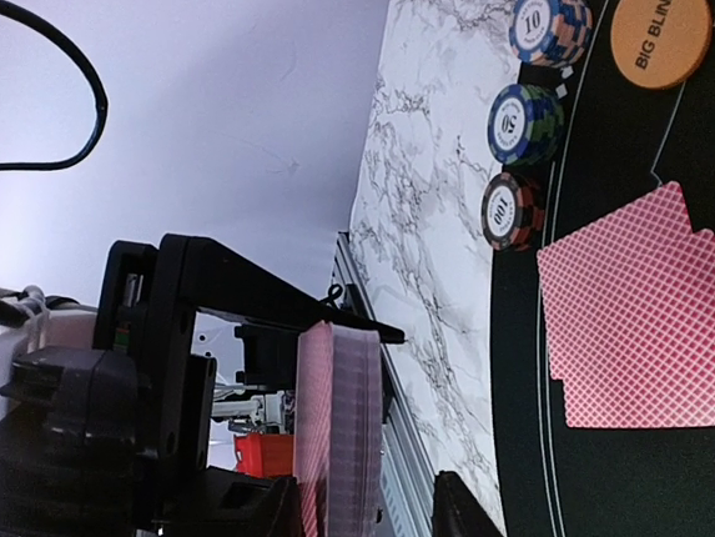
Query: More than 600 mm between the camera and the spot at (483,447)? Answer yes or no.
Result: no
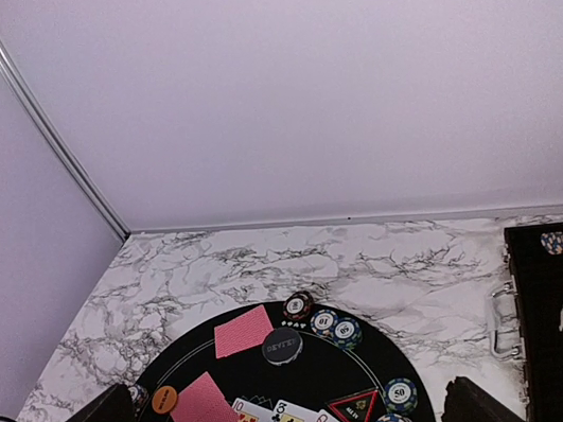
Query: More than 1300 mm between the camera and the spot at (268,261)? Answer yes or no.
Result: no
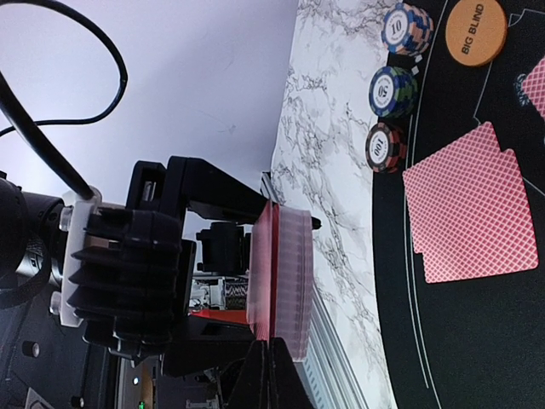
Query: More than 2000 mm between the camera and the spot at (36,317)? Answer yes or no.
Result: yes
